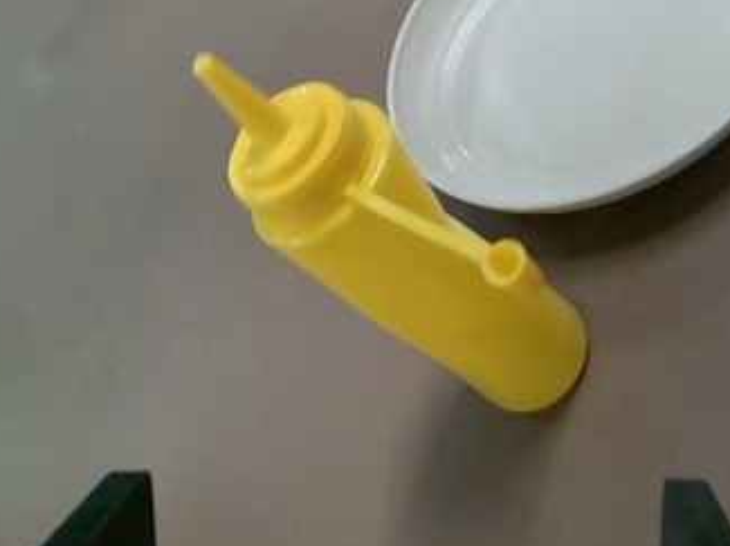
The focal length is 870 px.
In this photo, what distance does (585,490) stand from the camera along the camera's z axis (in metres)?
0.295

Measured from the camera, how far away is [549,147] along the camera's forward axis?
14.32 inches

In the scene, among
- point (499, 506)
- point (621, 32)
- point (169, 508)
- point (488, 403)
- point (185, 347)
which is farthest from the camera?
point (185, 347)

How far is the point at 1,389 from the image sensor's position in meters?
0.533

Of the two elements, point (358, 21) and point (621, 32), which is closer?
point (621, 32)

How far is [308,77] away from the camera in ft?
1.631

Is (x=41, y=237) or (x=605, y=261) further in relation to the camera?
(x=41, y=237)

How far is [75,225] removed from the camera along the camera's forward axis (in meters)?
0.570

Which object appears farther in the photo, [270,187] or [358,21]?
[358,21]

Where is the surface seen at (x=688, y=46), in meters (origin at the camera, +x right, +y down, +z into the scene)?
(0.134, -0.094, 0.342)

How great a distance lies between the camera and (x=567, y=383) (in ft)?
0.995

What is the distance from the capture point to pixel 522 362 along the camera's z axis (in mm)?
278

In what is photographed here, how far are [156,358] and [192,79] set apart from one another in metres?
0.201

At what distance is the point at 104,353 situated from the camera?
491 millimetres

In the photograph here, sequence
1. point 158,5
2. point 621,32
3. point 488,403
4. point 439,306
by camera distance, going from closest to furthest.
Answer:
point 439,306, point 488,403, point 621,32, point 158,5

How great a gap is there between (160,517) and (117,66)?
14.03 inches

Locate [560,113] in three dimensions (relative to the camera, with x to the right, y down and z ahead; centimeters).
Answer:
(8.5, -6.9, 36.8)

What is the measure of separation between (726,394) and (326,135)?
16.0 cm

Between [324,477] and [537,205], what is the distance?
0.460 feet

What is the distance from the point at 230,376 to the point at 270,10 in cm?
25.3

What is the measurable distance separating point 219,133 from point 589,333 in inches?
11.30

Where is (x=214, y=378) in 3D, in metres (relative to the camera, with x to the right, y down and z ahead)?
(-0.070, 0.049, 0.431)

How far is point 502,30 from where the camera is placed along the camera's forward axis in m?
0.412
